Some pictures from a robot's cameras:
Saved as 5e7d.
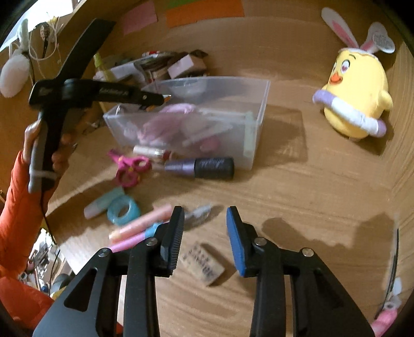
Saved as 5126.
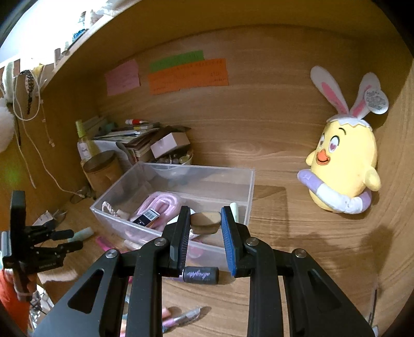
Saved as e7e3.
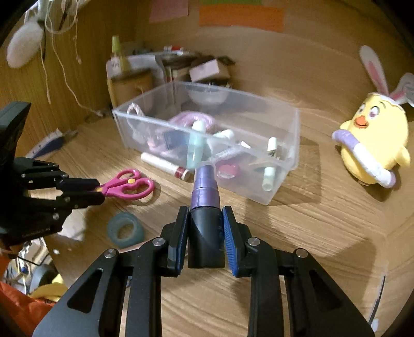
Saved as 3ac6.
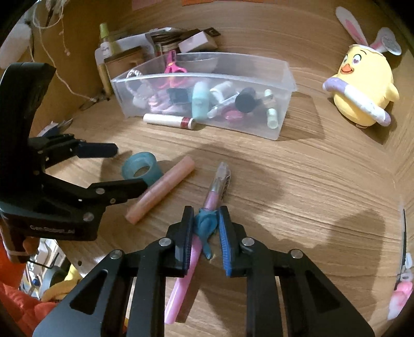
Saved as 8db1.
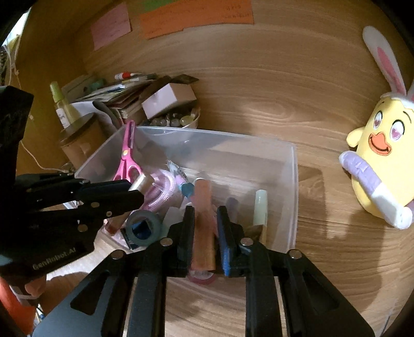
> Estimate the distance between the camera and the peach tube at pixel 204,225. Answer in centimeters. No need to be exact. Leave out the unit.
12
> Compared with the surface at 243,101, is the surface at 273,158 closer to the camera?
Yep
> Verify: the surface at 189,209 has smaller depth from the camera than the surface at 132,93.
Yep
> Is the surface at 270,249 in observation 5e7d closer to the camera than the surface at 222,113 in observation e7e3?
Yep
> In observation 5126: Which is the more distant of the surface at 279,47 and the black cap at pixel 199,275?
surface at 279,47
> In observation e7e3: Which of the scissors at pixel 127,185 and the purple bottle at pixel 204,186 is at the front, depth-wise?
purple bottle
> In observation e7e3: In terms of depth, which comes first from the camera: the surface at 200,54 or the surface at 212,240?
surface at 212,240
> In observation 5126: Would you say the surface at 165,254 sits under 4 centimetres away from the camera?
Nope
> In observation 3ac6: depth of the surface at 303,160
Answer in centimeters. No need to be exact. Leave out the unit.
16
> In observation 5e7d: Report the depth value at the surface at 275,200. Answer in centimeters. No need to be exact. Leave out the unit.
16
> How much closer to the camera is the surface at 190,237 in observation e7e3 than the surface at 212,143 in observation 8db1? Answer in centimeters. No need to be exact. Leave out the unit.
10
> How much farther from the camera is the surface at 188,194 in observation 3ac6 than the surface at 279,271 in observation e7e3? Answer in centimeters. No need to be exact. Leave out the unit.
8
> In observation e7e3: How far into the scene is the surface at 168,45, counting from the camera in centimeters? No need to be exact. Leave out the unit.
35
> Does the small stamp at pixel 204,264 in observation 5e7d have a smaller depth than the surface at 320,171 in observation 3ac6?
Yep
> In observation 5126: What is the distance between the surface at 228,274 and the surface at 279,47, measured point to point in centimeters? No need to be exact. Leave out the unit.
41
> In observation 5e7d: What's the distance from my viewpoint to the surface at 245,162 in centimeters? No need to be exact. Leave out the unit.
19
